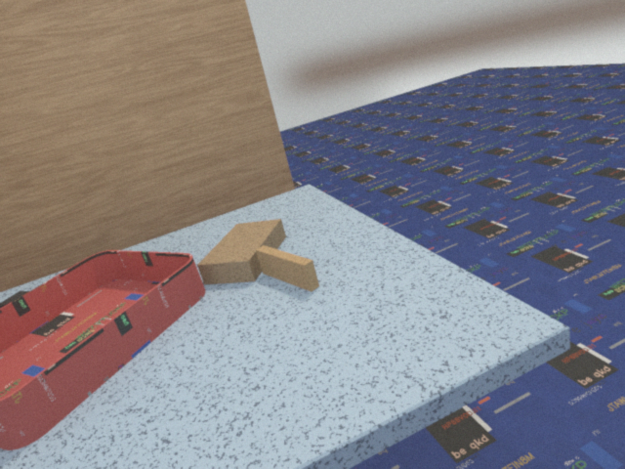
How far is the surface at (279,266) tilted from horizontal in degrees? 90
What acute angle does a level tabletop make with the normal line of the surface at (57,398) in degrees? 0
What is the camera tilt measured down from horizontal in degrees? 23
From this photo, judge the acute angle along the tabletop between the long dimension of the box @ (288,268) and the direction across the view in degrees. 47
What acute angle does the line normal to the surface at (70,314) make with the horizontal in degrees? 89
